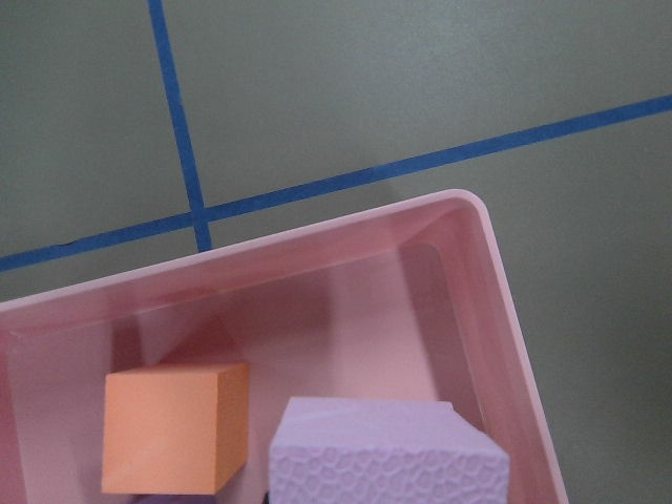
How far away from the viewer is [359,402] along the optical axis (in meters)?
0.156

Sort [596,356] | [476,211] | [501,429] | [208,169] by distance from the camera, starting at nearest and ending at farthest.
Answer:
1. [476,211]
2. [501,429]
3. [596,356]
4. [208,169]

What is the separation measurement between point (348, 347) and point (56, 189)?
0.763 ft

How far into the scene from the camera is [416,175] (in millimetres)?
319

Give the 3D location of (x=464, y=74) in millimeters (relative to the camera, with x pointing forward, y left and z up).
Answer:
(322, -85, 117)

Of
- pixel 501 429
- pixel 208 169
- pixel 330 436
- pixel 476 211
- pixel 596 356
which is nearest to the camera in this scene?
pixel 330 436

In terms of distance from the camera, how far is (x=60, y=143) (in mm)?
344

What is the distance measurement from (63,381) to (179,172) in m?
0.161

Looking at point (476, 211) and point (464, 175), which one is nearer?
point (476, 211)

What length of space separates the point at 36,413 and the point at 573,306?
0.359 metres

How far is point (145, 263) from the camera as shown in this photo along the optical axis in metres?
0.331

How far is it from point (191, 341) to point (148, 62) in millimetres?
199

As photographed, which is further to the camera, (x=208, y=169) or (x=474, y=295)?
(x=208, y=169)

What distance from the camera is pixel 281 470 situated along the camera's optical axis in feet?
0.377

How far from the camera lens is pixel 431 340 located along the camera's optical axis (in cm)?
30.7

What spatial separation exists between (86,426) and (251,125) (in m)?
0.230

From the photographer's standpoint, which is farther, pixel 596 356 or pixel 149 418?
pixel 596 356

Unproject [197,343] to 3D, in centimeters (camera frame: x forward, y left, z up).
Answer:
(31.9, 9.1, -6.2)

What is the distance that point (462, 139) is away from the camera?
1.045 feet

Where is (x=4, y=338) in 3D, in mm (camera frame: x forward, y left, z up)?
(318, 219, -58)

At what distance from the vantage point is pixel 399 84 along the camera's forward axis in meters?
0.325

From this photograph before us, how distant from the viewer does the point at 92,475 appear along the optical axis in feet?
1.044

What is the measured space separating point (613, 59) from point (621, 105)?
1.23 inches
